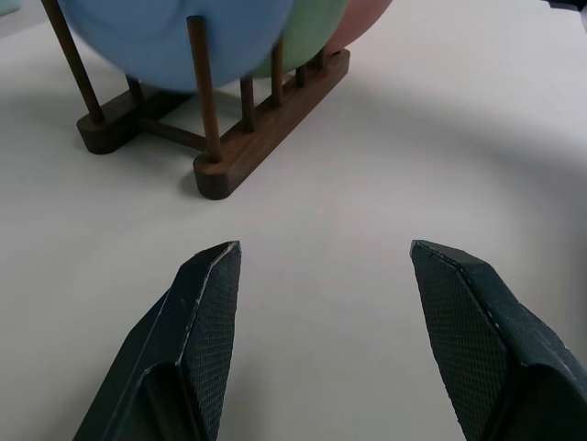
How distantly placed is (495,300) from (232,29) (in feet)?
0.515

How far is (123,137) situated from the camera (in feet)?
0.860

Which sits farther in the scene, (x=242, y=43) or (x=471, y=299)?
(x=242, y=43)

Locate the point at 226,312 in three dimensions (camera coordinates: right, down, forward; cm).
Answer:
(-1.6, 2.2, 8.7)

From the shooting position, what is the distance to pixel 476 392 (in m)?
0.069

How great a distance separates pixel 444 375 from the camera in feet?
0.274

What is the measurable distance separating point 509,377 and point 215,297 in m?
0.057

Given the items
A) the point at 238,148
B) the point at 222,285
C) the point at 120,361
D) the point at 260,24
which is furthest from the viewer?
the point at 238,148

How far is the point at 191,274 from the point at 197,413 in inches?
1.05

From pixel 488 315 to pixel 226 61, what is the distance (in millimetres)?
165

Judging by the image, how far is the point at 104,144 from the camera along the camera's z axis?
251 millimetres

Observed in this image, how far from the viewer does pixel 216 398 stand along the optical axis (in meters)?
0.074

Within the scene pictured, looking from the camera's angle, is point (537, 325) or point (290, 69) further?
point (290, 69)

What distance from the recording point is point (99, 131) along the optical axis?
244 mm

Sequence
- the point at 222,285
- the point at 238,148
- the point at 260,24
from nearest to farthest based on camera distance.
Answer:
the point at 222,285, the point at 260,24, the point at 238,148

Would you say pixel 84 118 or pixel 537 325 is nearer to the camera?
pixel 537 325

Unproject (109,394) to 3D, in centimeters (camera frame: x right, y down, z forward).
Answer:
(-2.9, 2.7, 5.6)

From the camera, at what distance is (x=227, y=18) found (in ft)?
0.529

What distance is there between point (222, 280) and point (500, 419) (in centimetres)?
6.1

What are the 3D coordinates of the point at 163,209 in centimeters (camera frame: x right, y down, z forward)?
(-8.1, -0.8, 22.4)

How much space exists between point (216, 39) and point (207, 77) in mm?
20

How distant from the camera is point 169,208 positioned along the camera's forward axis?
226mm

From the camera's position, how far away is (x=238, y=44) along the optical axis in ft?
0.562
